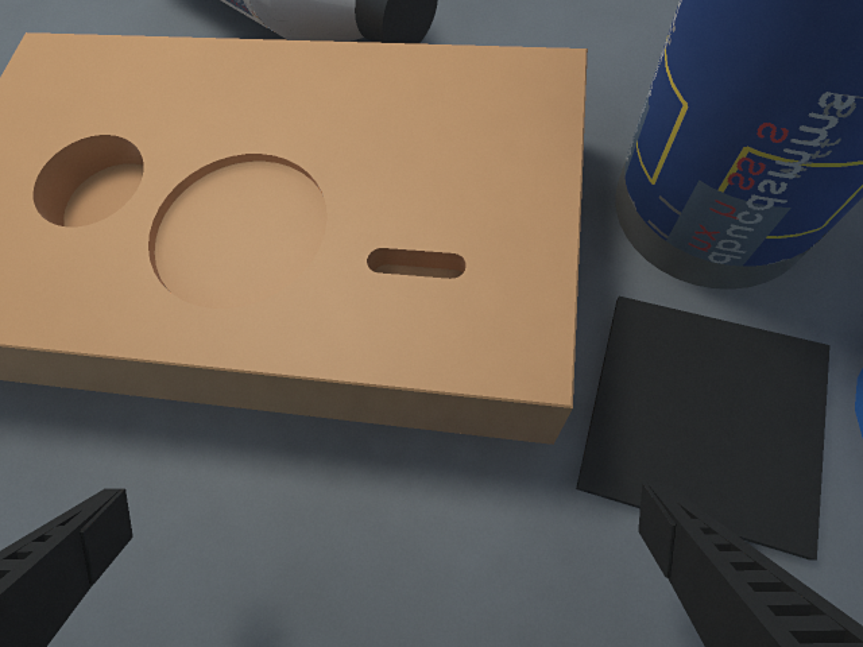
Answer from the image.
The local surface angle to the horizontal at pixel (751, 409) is 0°.
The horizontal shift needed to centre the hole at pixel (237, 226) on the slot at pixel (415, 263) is 5 cm.
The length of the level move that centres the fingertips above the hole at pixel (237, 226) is 9 cm.
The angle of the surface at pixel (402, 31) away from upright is 0°.
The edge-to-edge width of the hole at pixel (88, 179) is 3 cm.
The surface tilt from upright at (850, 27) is 0°.
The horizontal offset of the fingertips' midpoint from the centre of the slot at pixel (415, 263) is 6 cm.
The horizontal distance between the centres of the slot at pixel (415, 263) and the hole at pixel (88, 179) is 10 cm.
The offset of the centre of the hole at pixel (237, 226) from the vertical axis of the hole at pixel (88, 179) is 5 cm.
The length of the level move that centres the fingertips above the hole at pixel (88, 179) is 13 cm.
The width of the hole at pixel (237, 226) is 5 cm.
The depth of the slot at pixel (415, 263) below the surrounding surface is 1 cm.
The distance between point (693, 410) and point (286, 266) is 12 cm.
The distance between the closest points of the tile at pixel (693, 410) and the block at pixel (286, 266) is 1 cm.
